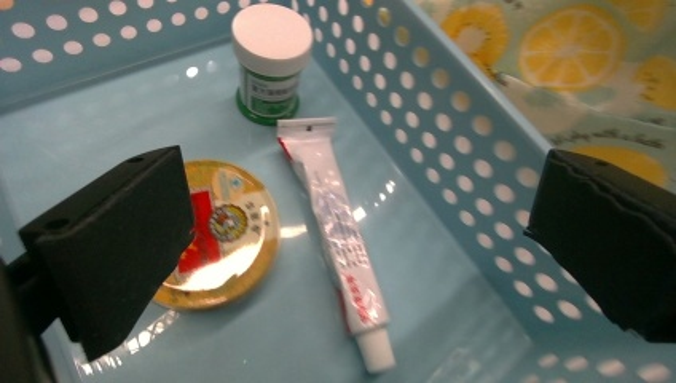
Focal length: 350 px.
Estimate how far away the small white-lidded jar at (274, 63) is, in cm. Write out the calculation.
Real size ≈ 3.4 cm
Edge pixels: (239, 63), (306, 63)
Apparent size = 306 − 239 = 67 px
Distance = focal length × real size ÷ apparent size = 350 × 3.4 ÷ 67 = 17.8 cm
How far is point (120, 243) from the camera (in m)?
0.061
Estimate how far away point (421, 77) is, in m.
0.171
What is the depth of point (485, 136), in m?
0.156
